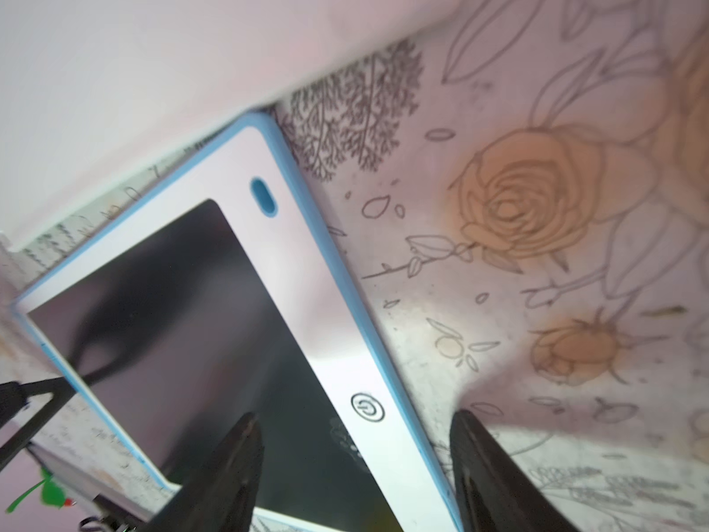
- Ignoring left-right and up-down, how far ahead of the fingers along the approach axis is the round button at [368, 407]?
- The round button at [368, 407]: 0.4 inches.
